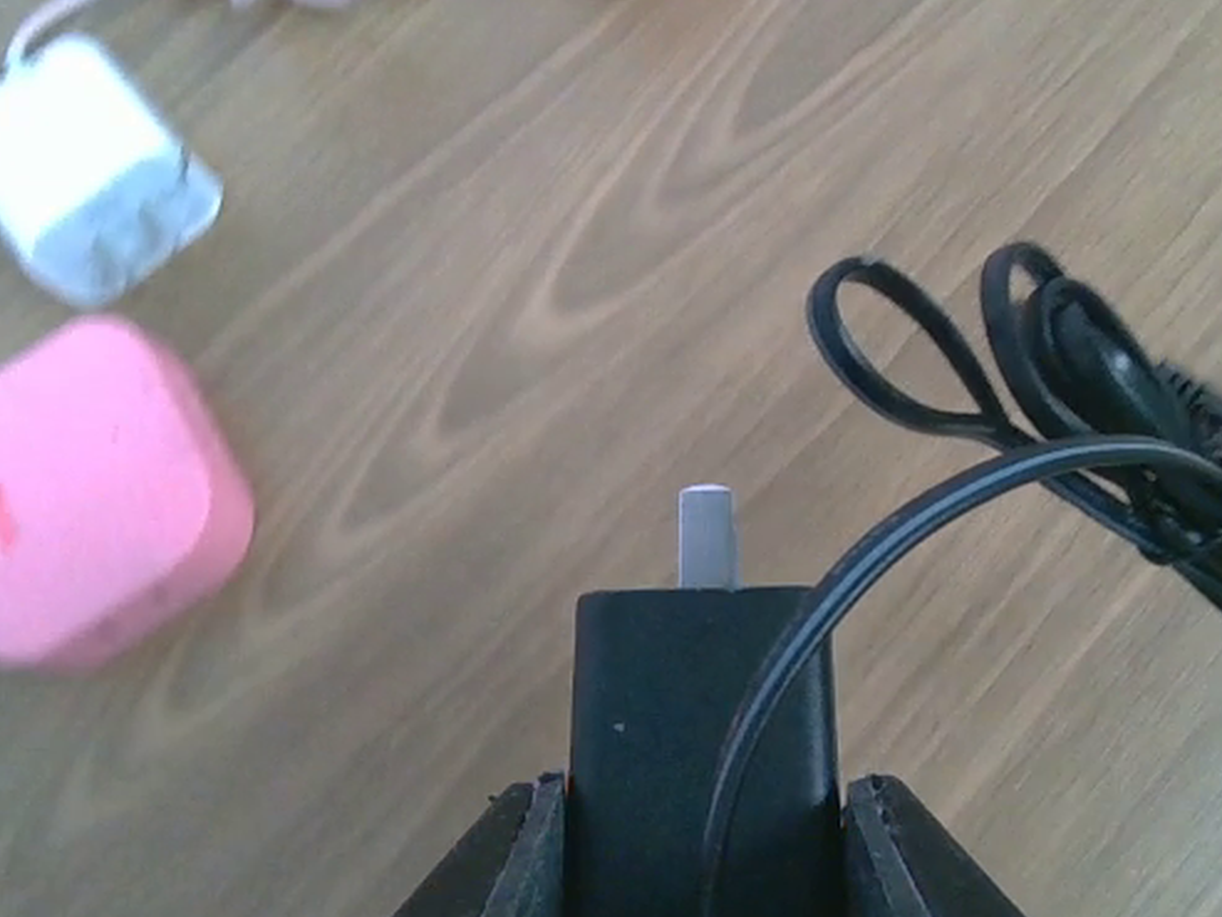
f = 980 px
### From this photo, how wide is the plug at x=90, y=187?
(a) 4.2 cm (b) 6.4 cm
a

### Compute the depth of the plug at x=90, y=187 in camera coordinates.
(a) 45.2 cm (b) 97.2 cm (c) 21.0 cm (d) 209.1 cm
c

